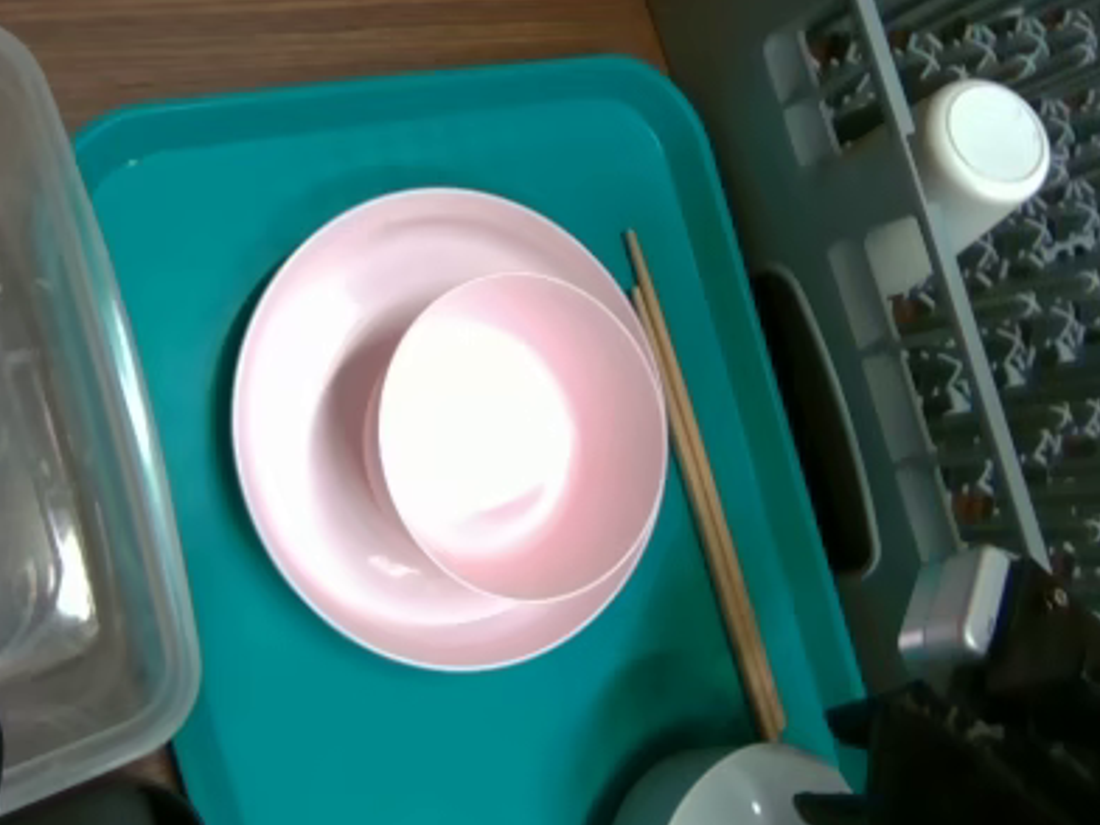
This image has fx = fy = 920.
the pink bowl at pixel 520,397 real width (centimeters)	11.3
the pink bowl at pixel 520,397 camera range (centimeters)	37.9
